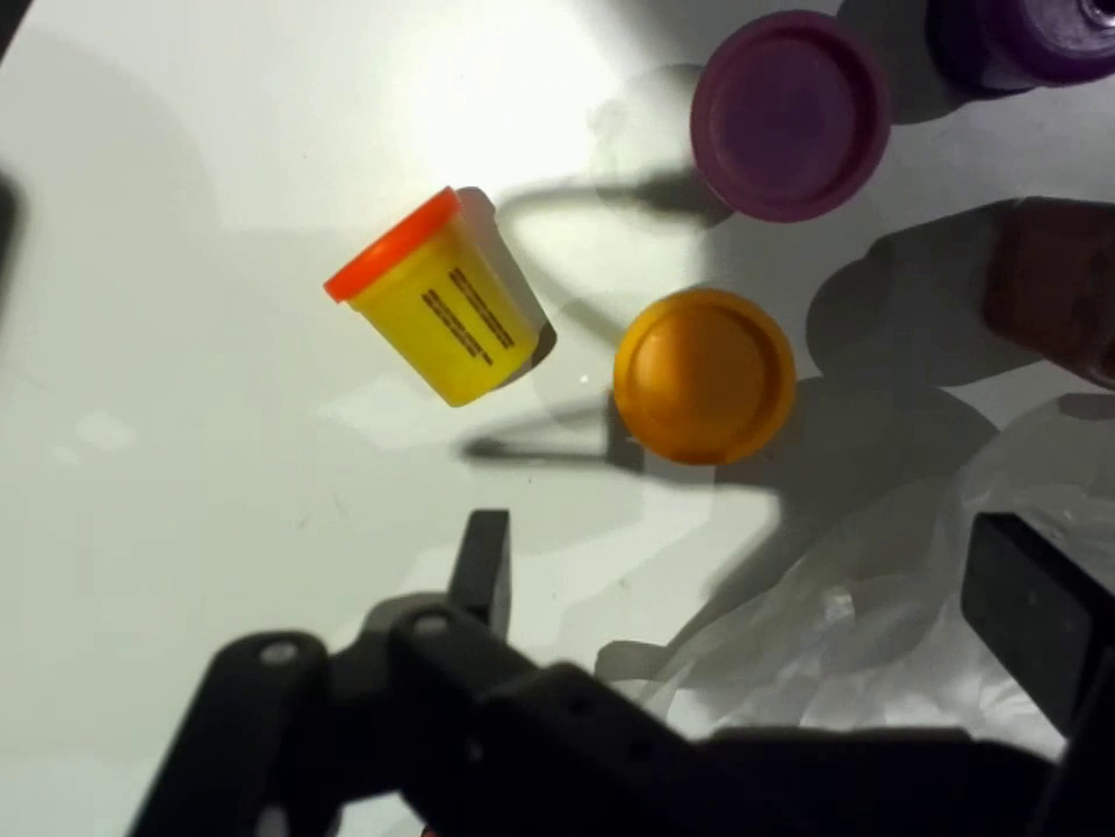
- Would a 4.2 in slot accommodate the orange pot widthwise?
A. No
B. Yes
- B
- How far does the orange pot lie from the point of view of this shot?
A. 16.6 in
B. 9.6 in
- B
